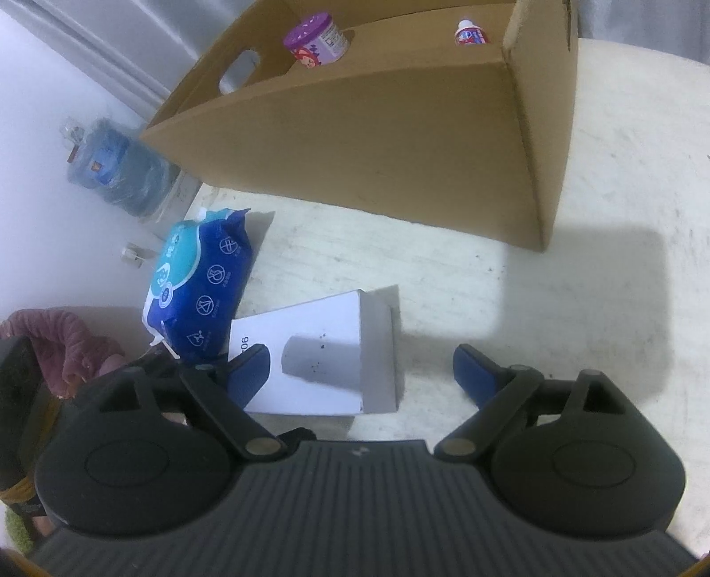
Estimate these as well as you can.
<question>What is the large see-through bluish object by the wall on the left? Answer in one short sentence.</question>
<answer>It is a large plastic water bottle.</answer>
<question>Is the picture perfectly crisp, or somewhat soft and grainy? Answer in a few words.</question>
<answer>Somewhat soft and grainy</answer>
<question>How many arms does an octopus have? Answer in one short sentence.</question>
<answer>An octopus has eight arms.</answer>
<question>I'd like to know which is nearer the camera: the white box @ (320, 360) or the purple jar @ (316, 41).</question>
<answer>the white box</answer>
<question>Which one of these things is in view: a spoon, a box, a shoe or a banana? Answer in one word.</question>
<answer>Box</answer>
